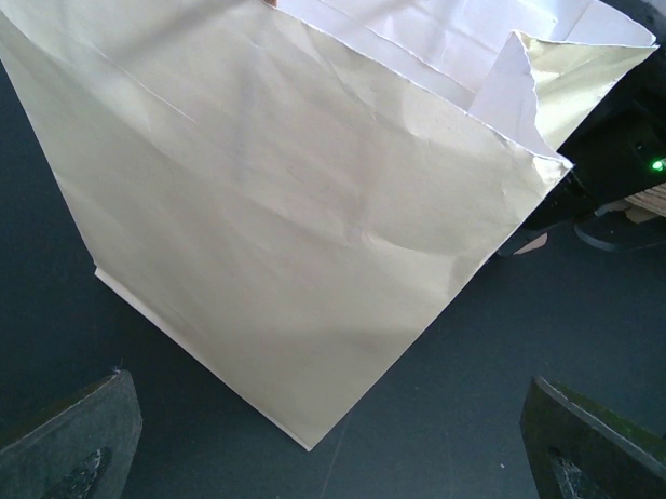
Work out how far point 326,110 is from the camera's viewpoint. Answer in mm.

Roughly 97 mm.

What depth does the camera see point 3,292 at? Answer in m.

0.300 m, roughly.

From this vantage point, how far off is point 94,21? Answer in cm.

The depth is 12.2 cm.

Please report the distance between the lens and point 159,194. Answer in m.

The depth is 0.168 m.

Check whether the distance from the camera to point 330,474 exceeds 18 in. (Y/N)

N.

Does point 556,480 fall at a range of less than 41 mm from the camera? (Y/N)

N.

